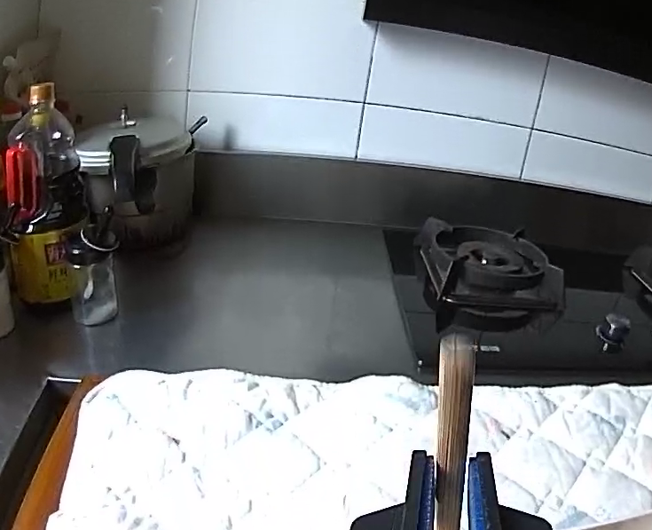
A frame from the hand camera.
Which is the closer of the two, point column 96, row 443 or point column 528, row 131?
Point column 96, row 443 is the nearer one.
In the actual world, point column 519, row 254 is how far from point column 255, row 0?
Somewhere around 63.7 centimetres.
Estimate the distance from the camera to point column 519, row 254.
Point column 519, row 254 sits about 84.5 centimetres away.
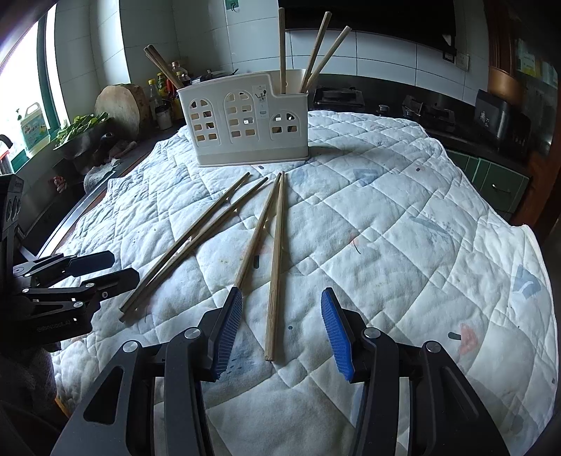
Which is the closer of the two, point column 233, row 376 or point column 346, row 101?
Point column 233, row 376 is the nearer one.
In the actual world, point column 346, row 101 is how far from point column 224, row 329?
Somewhere around 89.1 centimetres.
Estimate the distance from the camera to point column 224, row 329.
Point column 224, row 329 sits about 8.5 centimetres away.
